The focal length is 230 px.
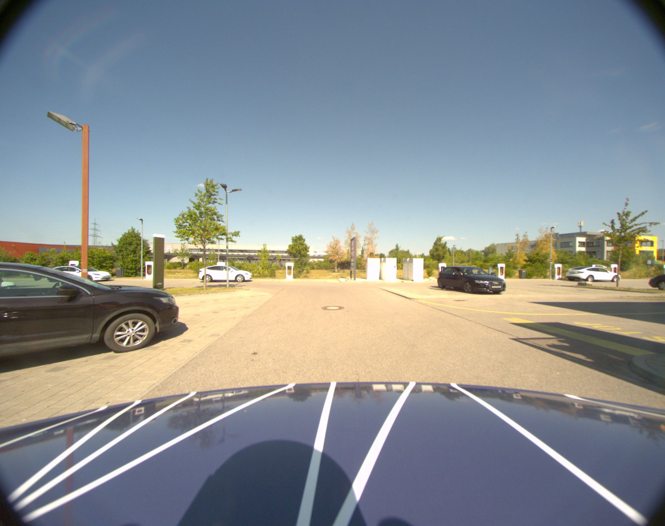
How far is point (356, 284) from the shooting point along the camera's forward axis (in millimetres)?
18945

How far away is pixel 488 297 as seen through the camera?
35.5ft

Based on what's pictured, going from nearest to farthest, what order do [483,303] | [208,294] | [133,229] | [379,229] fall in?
[483,303] → [208,294] → [133,229] → [379,229]

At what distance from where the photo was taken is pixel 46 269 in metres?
25.4

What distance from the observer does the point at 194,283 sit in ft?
69.0

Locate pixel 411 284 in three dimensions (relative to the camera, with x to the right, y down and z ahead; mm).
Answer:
(6556, 1579, 19806)

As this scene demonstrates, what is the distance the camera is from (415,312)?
770 cm

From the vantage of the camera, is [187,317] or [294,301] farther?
[294,301]

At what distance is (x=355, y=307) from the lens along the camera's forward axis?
890 centimetres

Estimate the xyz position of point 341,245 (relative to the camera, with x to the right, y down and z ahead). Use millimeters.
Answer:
(1324, -3556, 41697)

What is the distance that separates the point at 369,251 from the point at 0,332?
136 ft

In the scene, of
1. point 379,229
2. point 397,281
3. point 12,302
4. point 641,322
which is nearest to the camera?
point 12,302

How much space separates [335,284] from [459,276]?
10461mm

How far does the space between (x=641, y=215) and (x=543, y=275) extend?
22311 mm

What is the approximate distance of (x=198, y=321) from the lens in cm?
696

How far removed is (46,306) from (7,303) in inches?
61.3

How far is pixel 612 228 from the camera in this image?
1434cm

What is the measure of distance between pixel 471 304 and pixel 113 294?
1090 centimetres

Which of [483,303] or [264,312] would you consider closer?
[264,312]

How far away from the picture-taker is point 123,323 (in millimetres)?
4210

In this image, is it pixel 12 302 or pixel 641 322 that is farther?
pixel 641 322

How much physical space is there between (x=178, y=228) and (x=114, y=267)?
72.3ft

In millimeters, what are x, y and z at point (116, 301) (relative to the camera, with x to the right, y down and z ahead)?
(-3831, 633, 4118)
